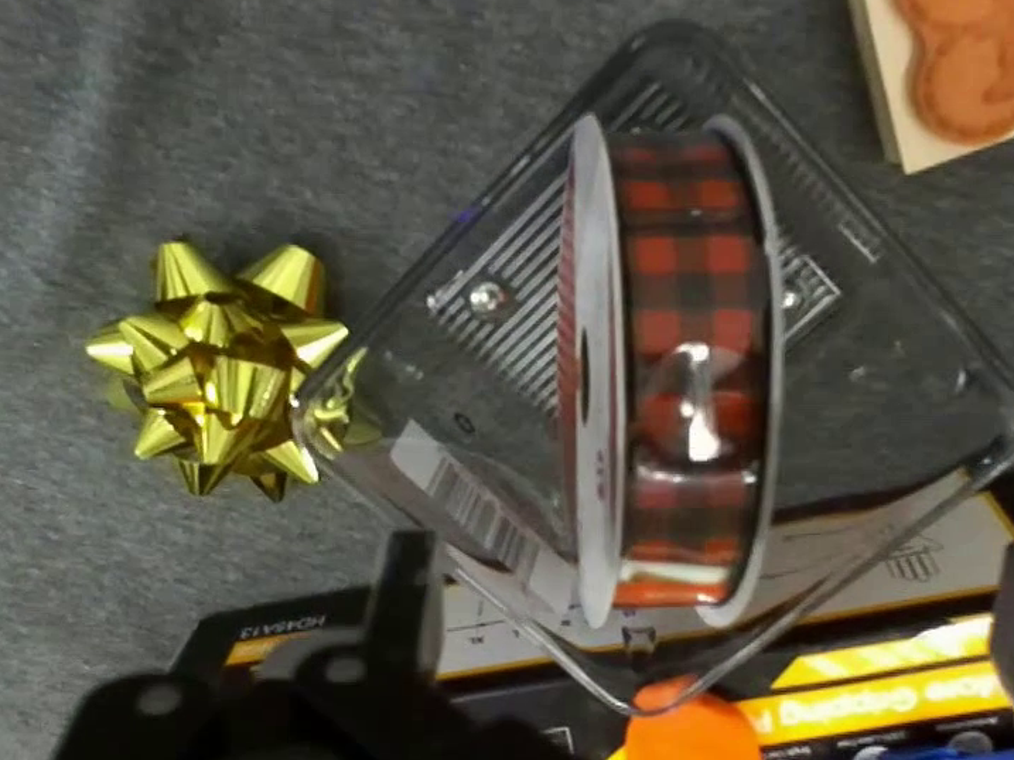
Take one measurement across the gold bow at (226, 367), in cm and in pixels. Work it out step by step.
Actual size: about 5.1 cm
Edges: (93, 358), (306, 374)
Size in pixels = sqrt((306 - 93)^2 + (374 - 358)^2) = 214 px
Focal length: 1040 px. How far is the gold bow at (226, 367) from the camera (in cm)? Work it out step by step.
Depth = focal length * actual size / size in pixels = 1040 * 5.1 / 214 = 24.8 cm
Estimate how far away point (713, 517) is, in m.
0.164
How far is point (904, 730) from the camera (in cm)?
24.1
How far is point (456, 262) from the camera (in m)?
0.249
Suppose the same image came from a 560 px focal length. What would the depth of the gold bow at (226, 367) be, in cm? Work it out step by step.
Depth = focal length * actual size / size in pixels = 560 * 5.1 / 214 = 13.3 cm
